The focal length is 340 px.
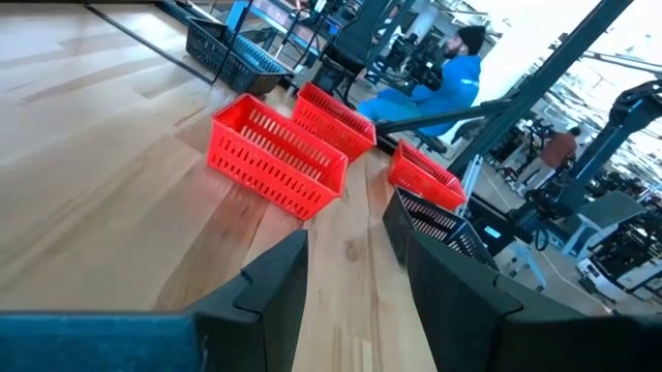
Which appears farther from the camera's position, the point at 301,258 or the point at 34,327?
the point at 301,258

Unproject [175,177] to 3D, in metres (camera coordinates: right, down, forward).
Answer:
(-0.151, -0.011, 0.318)

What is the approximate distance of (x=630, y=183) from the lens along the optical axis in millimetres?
2802

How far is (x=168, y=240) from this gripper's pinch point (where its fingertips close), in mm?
208

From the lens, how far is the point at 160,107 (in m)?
0.393

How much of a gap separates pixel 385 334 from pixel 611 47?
15.138 feet

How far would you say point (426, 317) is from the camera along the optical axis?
91 mm

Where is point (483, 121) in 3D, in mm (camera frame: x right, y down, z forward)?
(348, -157, 772)

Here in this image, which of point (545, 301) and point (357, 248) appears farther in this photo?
point (357, 248)

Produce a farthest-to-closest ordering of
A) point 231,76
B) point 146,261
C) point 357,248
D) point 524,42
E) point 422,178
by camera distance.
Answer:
point 524,42
point 422,178
point 231,76
point 357,248
point 146,261

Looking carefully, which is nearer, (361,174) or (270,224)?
(270,224)

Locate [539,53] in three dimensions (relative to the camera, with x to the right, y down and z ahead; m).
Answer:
(2.057, -1.358, 3.311)

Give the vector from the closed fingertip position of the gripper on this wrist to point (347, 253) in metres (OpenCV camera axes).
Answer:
(0.005, 0.055, 0.274)

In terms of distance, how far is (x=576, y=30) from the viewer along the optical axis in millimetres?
626

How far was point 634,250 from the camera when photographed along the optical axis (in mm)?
2675

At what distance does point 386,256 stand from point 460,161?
1.418 feet

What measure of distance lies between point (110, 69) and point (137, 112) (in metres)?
0.085

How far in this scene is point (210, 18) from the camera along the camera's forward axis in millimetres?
705

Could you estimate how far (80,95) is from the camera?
0.330 m

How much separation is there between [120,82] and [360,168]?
14.93 inches

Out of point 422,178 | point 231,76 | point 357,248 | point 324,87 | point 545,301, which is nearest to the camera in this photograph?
point 545,301

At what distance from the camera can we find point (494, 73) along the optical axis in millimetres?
3473

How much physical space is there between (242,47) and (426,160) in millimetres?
424

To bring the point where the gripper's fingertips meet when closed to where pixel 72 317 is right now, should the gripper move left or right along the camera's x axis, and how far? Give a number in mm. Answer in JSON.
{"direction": "left", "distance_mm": 37}

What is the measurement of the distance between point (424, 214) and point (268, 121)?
26.2 cm

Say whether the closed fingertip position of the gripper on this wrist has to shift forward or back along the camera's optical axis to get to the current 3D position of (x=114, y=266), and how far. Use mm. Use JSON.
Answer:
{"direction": "forward", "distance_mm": 113}

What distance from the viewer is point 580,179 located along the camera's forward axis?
715 millimetres
